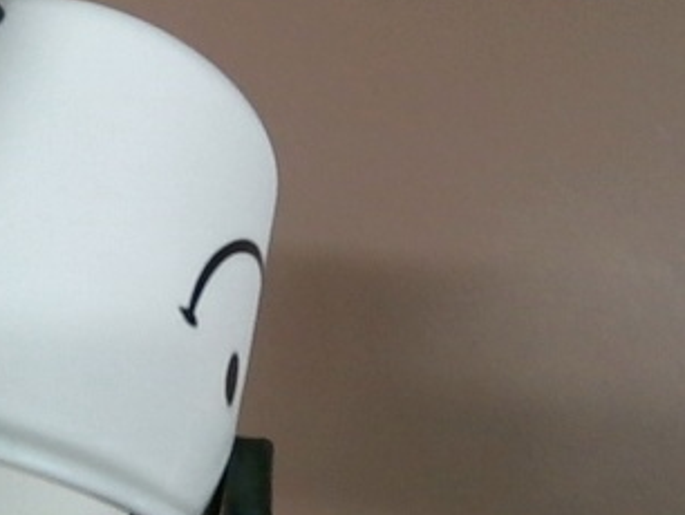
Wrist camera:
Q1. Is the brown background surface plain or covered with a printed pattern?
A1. The brown background surface is plain.

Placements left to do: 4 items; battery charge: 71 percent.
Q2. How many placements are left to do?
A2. There are 4 items left to place.

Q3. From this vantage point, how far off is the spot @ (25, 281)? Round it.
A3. 0.12 m

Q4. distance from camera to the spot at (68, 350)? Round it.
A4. 0.12 m

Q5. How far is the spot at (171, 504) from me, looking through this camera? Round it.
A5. 0.13 m

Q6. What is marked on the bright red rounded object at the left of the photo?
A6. The rounded object is white, not red.

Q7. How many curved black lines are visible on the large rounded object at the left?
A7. There is one curved black line visible on it.

